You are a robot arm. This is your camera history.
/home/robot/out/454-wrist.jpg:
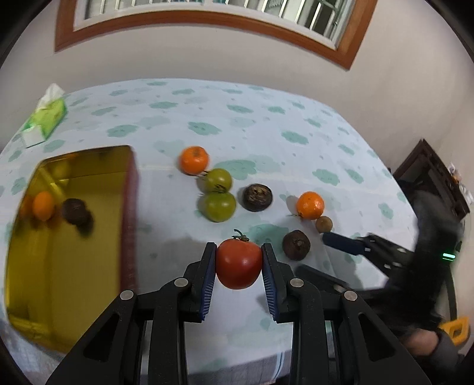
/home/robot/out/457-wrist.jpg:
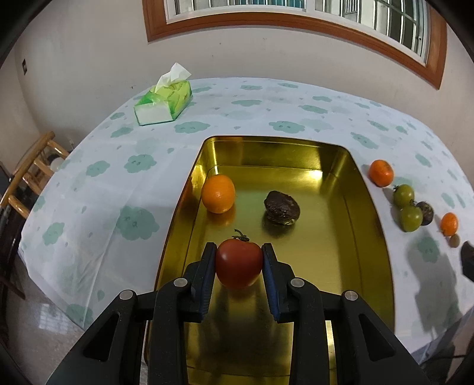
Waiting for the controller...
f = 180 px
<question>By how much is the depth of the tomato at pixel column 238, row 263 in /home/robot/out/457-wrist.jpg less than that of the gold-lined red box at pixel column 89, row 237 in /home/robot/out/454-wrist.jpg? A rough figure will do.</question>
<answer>5 cm</answer>
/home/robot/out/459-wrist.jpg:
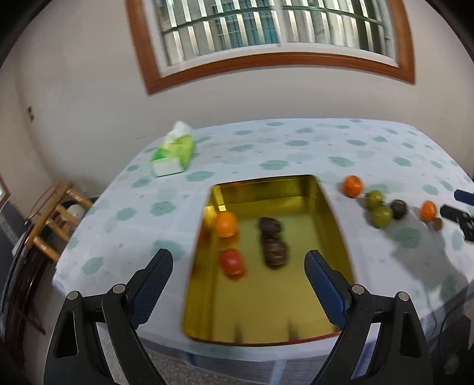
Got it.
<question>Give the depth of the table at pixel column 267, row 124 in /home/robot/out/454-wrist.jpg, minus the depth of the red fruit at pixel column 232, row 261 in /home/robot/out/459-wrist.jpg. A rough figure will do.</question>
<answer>17 cm</answer>
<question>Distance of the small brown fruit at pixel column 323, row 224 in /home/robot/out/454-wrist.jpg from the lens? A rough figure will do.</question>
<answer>23 cm</answer>
